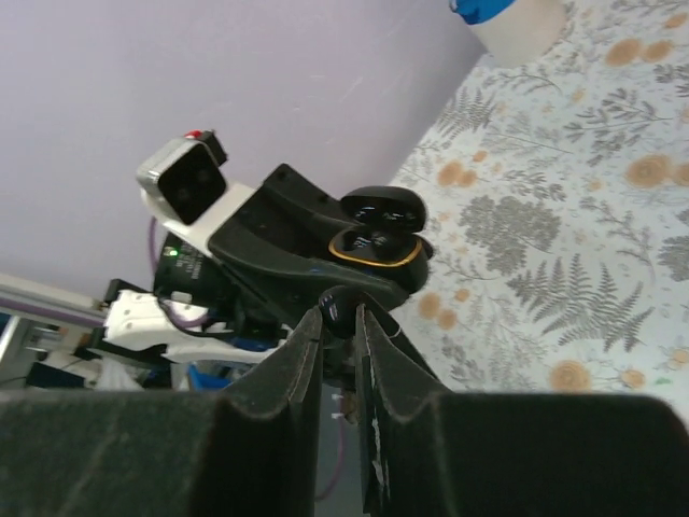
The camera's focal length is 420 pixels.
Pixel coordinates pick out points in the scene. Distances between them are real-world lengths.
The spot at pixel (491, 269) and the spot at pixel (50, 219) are 66.2 centimetres apart.
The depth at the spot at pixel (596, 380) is 41.2 centimetres.
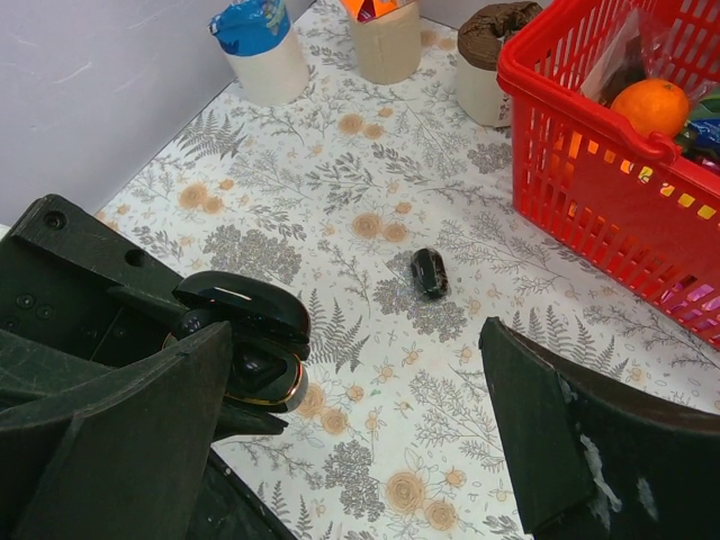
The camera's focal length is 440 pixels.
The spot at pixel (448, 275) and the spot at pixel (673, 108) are 29.9 centimetres apart.
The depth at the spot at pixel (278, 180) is 65.6 centimetres.
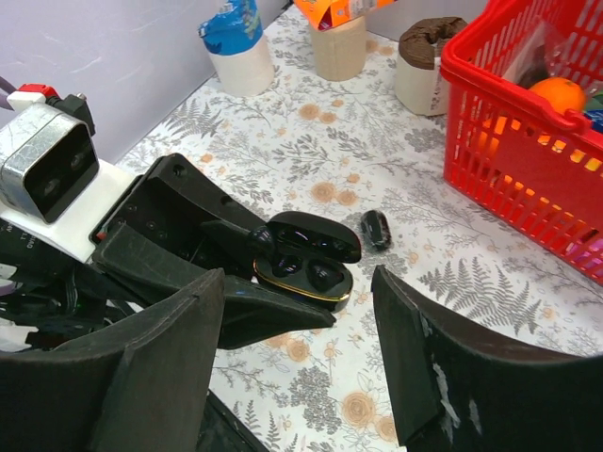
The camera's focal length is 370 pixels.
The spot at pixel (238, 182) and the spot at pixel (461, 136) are 36.3 centimetres apart.
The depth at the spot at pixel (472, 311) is 49.4 centimetres.
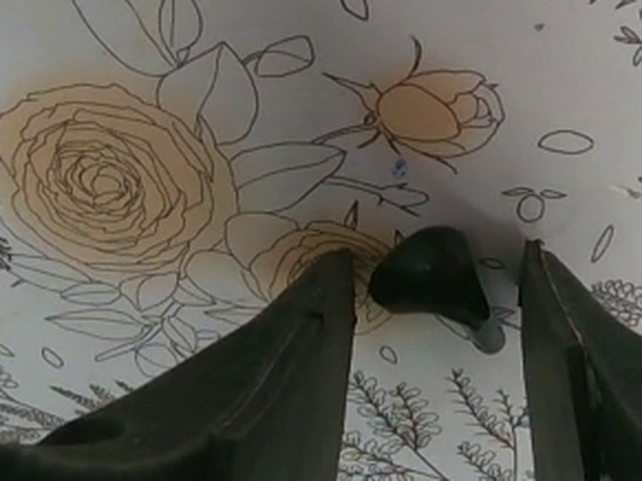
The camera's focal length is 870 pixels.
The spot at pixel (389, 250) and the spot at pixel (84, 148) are 5.3 centimetres apart.
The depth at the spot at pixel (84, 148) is 14.5 centimetres.
